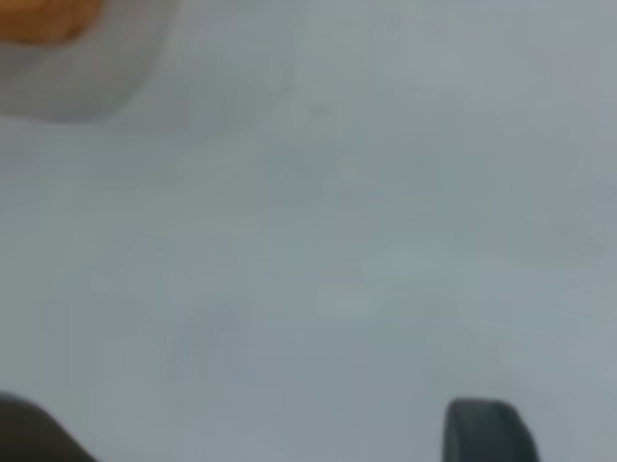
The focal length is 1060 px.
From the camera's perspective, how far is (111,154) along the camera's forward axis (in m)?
0.460

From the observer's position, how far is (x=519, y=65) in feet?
1.558

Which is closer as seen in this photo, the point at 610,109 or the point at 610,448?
the point at 610,448

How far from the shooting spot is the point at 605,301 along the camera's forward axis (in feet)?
1.439

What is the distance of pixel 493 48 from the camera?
47.8cm

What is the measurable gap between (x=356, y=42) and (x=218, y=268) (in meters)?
0.122

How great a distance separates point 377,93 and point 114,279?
14.0 cm

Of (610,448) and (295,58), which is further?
(295,58)

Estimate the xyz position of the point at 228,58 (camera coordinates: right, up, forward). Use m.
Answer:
(-0.036, 0.078, 0.476)

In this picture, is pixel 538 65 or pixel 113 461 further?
pixel 538 65

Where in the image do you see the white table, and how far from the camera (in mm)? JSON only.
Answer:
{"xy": [488, 133], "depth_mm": 464}

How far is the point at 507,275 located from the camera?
442mm

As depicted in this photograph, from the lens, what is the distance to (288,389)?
426mm

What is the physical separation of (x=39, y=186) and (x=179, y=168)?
61 millimetres

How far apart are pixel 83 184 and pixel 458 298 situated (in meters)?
0.166

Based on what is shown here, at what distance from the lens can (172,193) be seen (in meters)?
0.454

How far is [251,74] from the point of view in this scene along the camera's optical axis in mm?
474

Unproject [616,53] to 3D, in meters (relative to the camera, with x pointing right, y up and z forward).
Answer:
(0.134, 0.078, 0.477)
